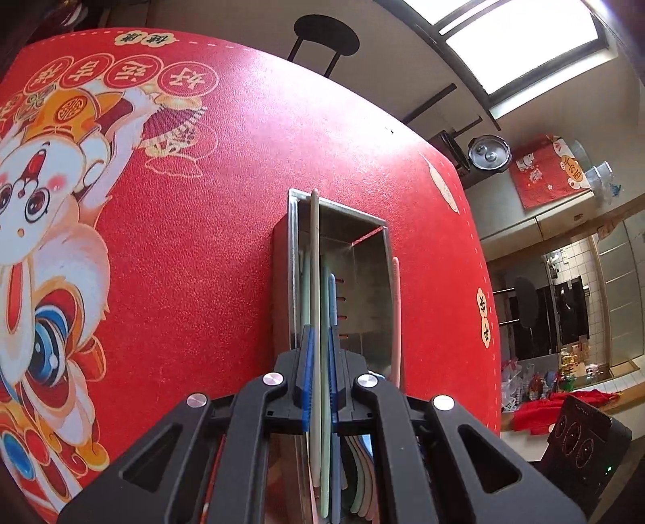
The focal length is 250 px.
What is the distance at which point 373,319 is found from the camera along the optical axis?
8.00 inches

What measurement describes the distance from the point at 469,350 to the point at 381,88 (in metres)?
1.217

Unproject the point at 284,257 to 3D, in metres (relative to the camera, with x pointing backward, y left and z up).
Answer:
(-0.156, 0.022, 0.007)

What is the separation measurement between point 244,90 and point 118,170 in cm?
17.3

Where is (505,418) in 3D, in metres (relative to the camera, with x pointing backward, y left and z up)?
(-1.552, -1.779, -1.436)

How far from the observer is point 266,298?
0.574 ft

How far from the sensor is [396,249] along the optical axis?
280mm

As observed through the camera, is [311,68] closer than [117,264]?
No

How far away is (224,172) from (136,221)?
83 mm

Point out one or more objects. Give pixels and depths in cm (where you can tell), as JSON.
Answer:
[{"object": "pressure-cooker lid", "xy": [489, 153], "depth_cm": 109.3}, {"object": "cream chopstick", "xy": [315, 262], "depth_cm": 14.7}, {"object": "black stool", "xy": [327, 36]}, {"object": "pink chopstick", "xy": [395, 314], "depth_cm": 18.5}]

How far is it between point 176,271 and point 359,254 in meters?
0.157

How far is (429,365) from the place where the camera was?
0.258 metres

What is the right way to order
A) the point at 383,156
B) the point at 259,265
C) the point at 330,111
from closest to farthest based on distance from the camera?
the point at 259,265 < the point at 330,111 < the point at 383,156

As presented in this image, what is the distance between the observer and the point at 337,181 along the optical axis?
0.257 m

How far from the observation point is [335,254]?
0.729ft

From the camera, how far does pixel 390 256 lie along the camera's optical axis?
0.202 metres

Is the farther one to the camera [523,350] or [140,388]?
[523,350]

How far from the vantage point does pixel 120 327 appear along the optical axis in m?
0.112
